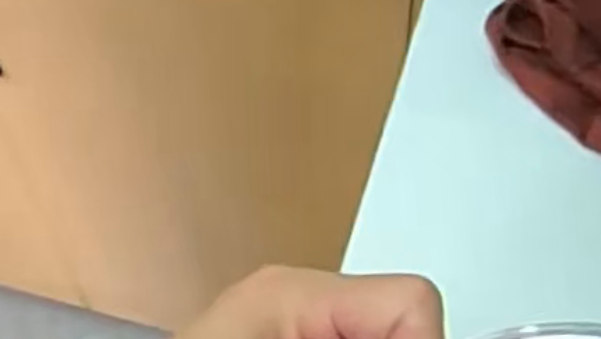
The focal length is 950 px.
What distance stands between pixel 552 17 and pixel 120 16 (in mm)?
478

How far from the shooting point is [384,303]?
9.85 inches

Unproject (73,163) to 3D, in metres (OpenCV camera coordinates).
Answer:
(-0.243, -0.006, 1.006)

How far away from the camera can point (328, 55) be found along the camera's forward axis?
2.928 feet

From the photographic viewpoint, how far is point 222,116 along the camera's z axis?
96.3 cm

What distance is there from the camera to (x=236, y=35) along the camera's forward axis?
2.959ft

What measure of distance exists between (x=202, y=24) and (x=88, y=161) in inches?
8.41

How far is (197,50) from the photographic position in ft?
3.033

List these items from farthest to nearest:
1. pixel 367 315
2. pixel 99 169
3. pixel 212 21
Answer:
pixel 99 169 → pixel 212 21 → pixel 367 315

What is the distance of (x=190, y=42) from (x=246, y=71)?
6.1 centimetres

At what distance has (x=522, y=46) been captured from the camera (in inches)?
21.77

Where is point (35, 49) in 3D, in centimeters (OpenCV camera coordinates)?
(-26.3, -11.9, 93.3)

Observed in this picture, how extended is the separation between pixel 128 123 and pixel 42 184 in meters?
0.126

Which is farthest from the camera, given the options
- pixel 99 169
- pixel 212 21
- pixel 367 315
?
pixel 99 169

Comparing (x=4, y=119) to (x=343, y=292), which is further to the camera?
(x=4, y=119)

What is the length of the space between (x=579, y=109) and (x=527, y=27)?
0.060 meters

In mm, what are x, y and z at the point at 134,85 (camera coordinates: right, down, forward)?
(-168, -85, 956)

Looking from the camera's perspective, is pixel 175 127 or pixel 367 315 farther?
pixel 175 127

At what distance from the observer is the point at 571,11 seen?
56.0cm

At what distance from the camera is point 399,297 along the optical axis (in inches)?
9.91

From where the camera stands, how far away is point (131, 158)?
1001 mm

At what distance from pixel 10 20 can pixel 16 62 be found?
0.046 metres
